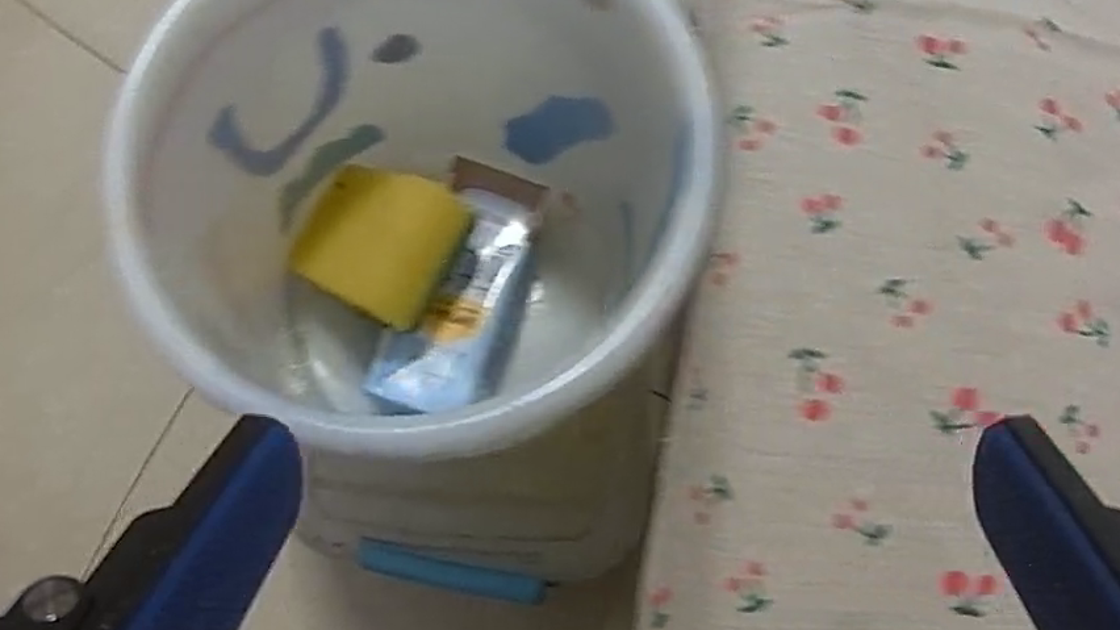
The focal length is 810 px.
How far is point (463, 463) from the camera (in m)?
0.356
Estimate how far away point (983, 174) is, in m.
0.219
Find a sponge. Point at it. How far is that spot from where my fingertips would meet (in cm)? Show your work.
Where the fingertips would meet: pixel (634, 411), depth ~ 13.1 cm
Sponge: pixel (379, 246), depth ~ 33.2 cm
Forward = object depth - fingertip depth = 33.2 - 13.1 = 20.1 cm
Right of the fingertips ~ -10.9 cm
Down from the fingertips ~ -1.5 cm
Straight-line distance = sqrt(forward**2 + right**2 + down**2) = sqrt(20.1**2 + (-10.9)**2 + (-1.5)**2) = 22.9 cm
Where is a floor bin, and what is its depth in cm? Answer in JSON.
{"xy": [168, 279], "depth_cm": 20.7}
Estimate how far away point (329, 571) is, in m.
0.439
